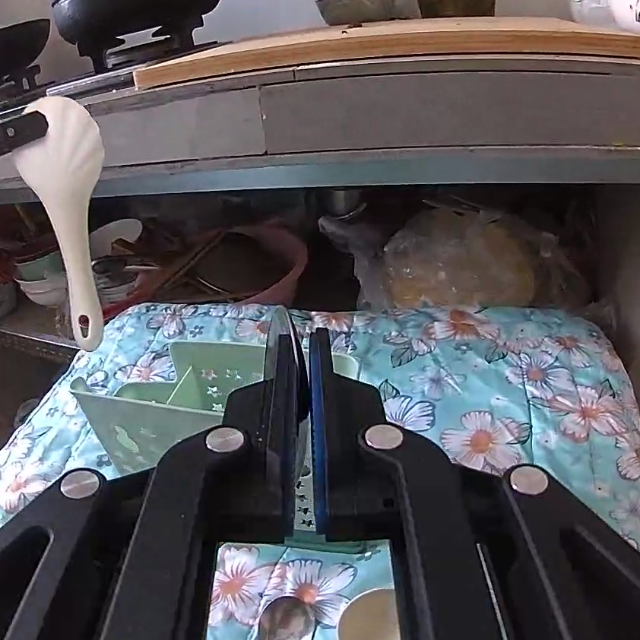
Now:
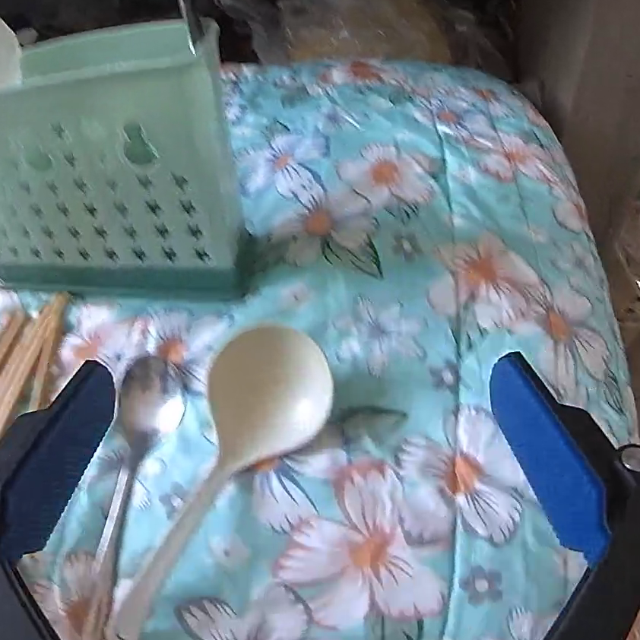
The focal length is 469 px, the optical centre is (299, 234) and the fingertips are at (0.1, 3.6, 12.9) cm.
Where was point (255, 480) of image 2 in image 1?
out of view
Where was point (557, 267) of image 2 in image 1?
[614, 517]
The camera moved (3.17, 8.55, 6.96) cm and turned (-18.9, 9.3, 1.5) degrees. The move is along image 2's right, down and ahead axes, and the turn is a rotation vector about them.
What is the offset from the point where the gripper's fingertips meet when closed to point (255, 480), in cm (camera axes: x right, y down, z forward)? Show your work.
Match in image 1: out of view, so can't triangulate
Estimated depth: about 18.5 cm
Right of the camera: about -1.9 cm
Down from the camera: about 10.8 cm
From the fingertips = (right, down, depth) - fingertips = (-1.9, 10.8, 18.5) - (0.1, 3.6, 12.9) = (-2.0, 7.2, 5.6) cm
Between the fingers? no
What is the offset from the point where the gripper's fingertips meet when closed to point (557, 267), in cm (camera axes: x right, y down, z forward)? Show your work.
Match in image 1: (614, 517)
Lens distortion: too large to triangulate
Estimated depth: about 24.3 cm
Right of the camera: about 15.1 cm
Down from the camera: about 1.9 cm
From the fingertips = (right, down, depth) - fingertips = (15.1, 1.9, 24.3) - (0.1, 3.6, 12.9) = (15.0, -1.7, 11.4) cm
Between the fingers? no
